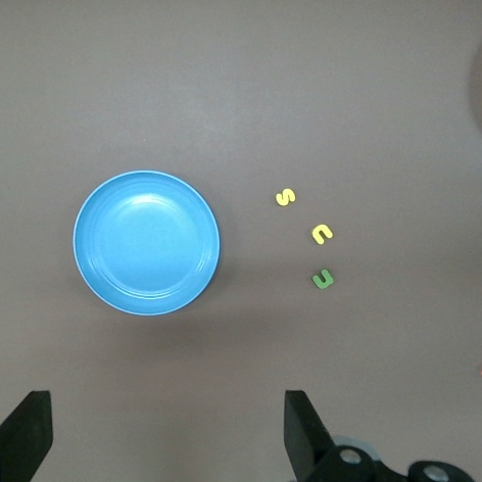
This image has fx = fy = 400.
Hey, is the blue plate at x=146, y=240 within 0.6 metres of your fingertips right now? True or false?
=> true
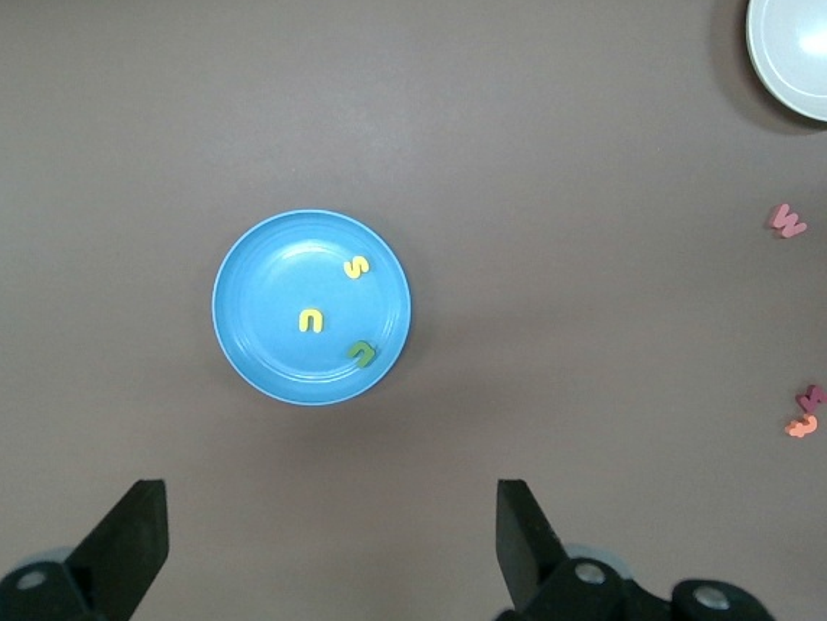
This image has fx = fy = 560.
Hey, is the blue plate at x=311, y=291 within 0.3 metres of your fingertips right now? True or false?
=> false
